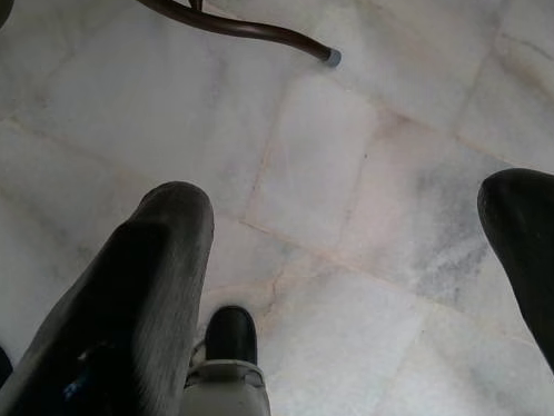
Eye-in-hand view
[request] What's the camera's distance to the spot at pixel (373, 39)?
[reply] approximately 70.7 cm
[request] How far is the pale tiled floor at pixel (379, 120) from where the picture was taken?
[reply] approximately 69.5 cm
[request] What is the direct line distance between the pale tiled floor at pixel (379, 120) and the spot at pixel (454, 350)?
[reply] approximately 36.6 cm
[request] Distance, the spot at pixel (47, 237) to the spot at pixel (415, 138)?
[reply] approximately 56.8 cm
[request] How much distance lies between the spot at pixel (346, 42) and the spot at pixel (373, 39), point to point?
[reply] approximately 4.5 cm
